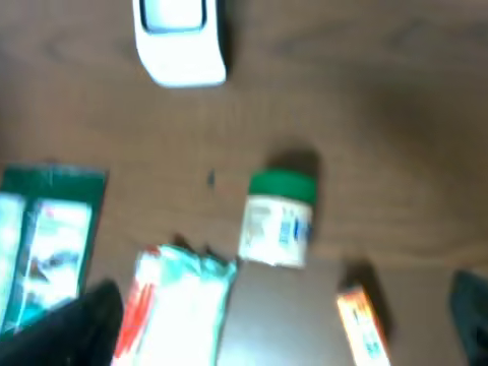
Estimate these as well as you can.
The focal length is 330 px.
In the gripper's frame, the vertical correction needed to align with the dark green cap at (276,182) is 5 cm down.
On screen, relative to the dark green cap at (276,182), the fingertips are lower.
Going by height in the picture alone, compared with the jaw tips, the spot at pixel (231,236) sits higher.
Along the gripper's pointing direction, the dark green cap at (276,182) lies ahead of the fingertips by 20 cm.
